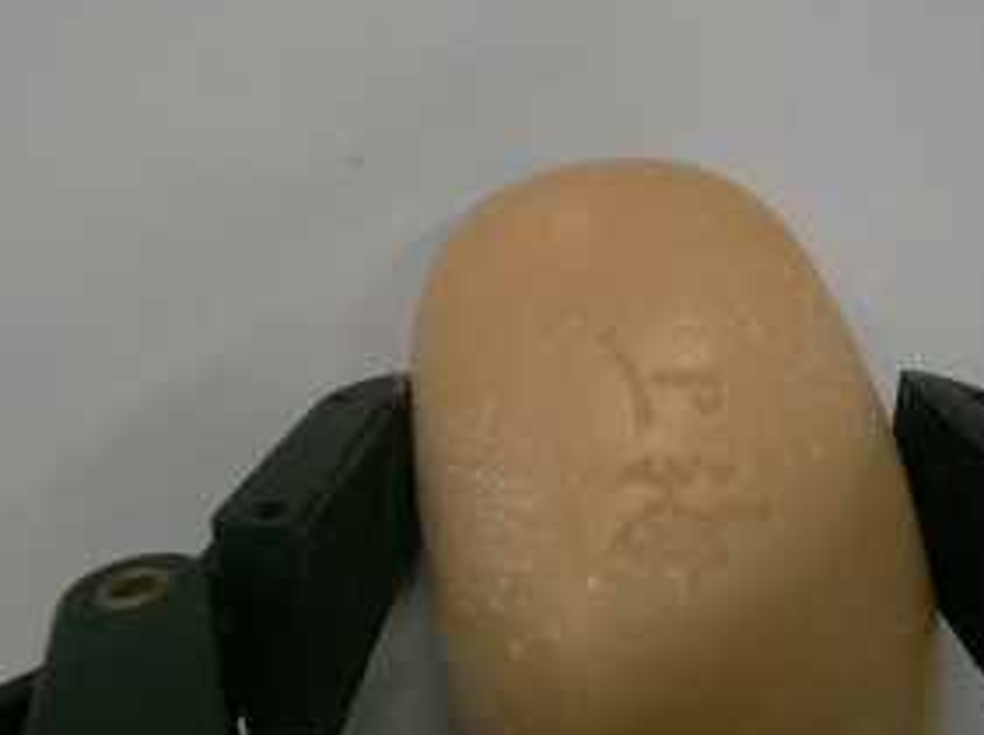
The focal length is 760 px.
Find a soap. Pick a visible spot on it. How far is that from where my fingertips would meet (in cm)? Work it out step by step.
Where the fingertips would meet: at (643, 425), depth ≈ 11.2 cm
Soap: at (674, 551), depth ≈ 6.9 cm
Forward = object depth − fingertip depth = 6.9 − 11.2 = -4.3 cm
Right of the fingertips ≈ -0.1 cm
Down from the fingertips ≈ 0.9 cm
Straight-line distance = √(forward² + right² + down²) = √((-4.3)² + (-0.1)² + 0.9²) = 4.4 cm
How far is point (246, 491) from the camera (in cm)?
6.8
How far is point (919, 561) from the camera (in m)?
0.077
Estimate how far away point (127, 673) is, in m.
0.054
